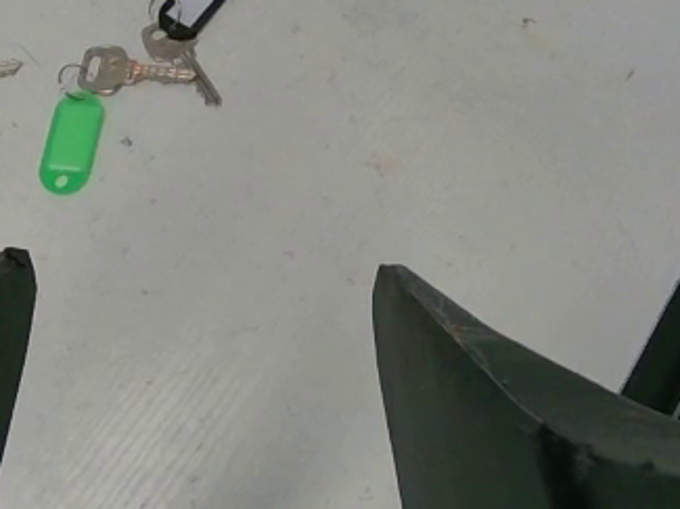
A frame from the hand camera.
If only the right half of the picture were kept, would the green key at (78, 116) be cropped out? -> yes
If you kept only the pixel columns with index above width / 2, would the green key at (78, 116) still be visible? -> no
